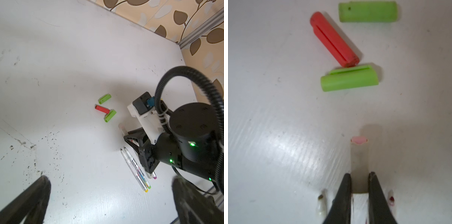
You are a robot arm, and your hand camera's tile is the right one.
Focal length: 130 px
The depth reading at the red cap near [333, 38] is 0.086 m.
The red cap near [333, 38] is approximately 0.012 m in width.
